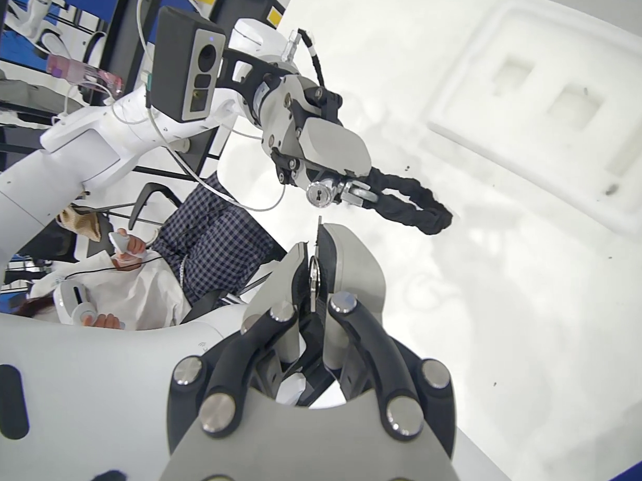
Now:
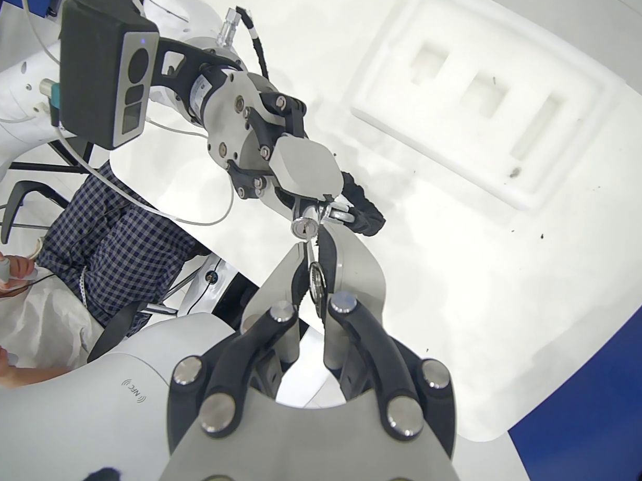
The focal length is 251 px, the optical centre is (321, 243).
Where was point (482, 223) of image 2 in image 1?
[571, 246]
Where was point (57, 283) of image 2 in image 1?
[164, 265]
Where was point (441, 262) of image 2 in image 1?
[518, 285]
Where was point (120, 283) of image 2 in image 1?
[210, 272]
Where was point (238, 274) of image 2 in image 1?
hidden
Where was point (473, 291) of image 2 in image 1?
[556, 323]
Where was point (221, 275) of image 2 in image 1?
hidden
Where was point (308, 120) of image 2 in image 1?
[385, 135]
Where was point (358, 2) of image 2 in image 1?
[441, 25]
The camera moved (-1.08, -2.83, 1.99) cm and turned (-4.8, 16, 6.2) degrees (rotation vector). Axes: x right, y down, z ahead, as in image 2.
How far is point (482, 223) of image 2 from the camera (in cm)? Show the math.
In image 1: (571, 246)
Lens distortion: too large to triangulate
Estimated depth: about 38.5 cm
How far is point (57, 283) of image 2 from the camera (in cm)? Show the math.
In image 1: (164, 265)
Lens distortion: too large to triangulate
Estimated depth: about 65.8 cm
